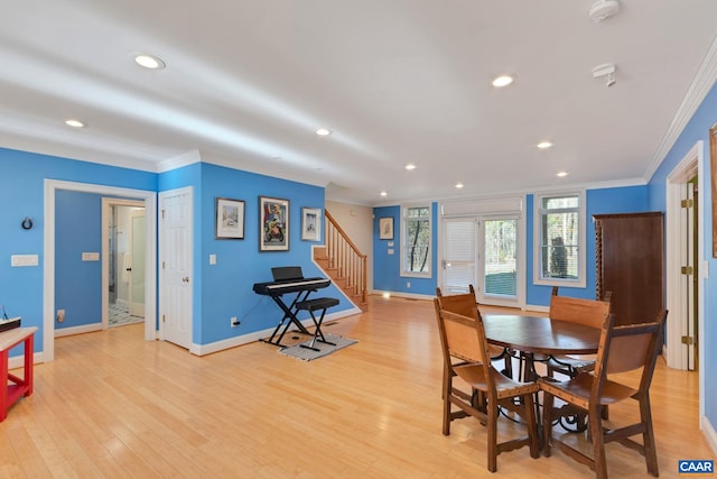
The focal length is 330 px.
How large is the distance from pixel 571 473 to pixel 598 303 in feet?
3.88

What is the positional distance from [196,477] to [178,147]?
3228 millimetres

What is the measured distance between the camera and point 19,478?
1.85m

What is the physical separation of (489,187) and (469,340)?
5.03 meters

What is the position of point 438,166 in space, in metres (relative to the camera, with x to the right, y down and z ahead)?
(1.13, -1.03, 4.67)

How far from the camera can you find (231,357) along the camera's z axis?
3.88 m

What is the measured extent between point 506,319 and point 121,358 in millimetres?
4150

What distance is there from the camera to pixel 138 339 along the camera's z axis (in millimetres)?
4590

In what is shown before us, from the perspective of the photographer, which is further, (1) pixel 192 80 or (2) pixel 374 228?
(2) pixel 374 228

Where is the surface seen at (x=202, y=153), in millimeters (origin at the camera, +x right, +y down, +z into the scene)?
(-1833, -1012, 3877)

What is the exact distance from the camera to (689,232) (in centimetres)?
343

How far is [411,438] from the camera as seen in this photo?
2.25 meters

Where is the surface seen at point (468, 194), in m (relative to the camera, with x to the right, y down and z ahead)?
(2.36, -0.96, 7.08)

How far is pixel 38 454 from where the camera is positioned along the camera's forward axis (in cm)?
206

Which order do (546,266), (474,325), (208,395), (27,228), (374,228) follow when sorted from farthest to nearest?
(374,228) > (546,266) > (27,228) > (208,395) > (474,325)

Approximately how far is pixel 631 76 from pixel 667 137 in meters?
1.70

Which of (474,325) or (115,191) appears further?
(115,191)

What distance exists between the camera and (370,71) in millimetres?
2076

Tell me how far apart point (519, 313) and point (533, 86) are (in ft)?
15.9

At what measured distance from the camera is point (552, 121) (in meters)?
2.94

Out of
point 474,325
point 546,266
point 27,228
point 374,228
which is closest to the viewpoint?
point 474,325

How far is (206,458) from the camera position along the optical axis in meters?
2.04

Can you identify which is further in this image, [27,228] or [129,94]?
[27,228]
